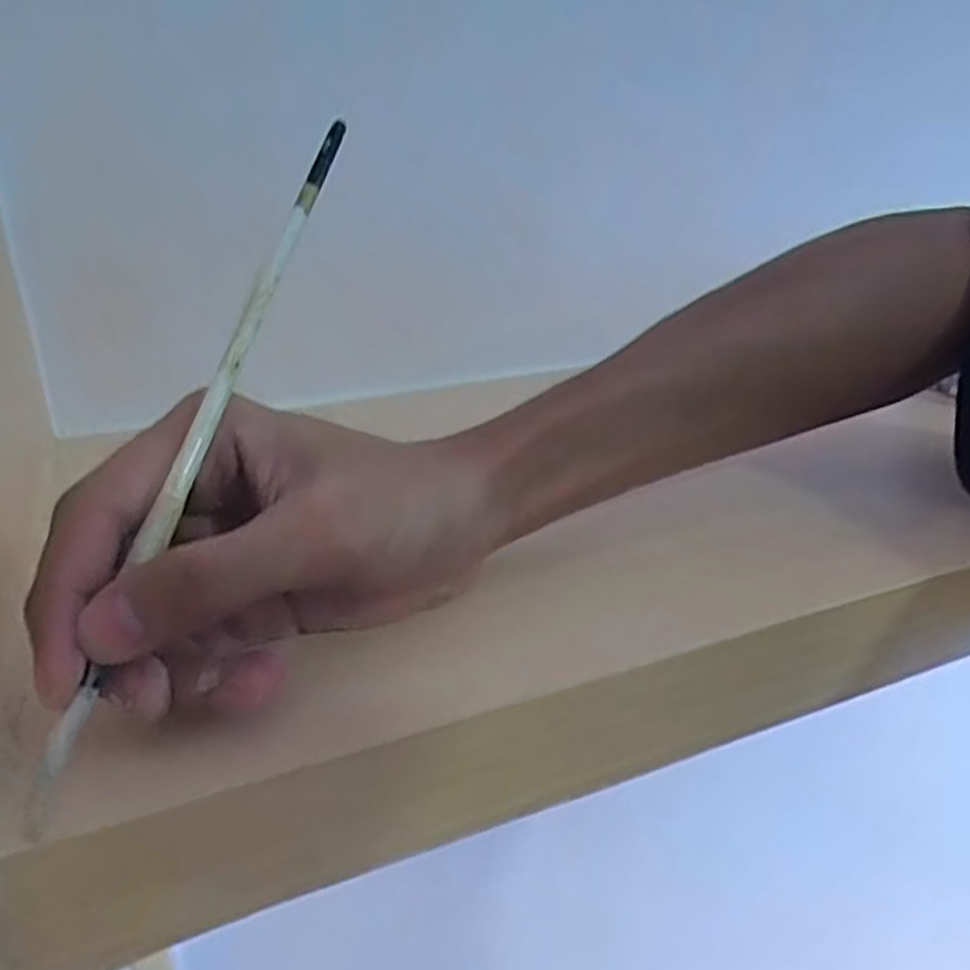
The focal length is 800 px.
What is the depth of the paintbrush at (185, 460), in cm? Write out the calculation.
Edges: (345, 124), (42, 776)
Real span across the view ≈ 18.8 cm
Span in the image = √((345 - 42)² + (776 - 124)²) = 719 px
Depth = focal length × real span / span in the image = 800 × 18.8 / 719 = 20.9 cm
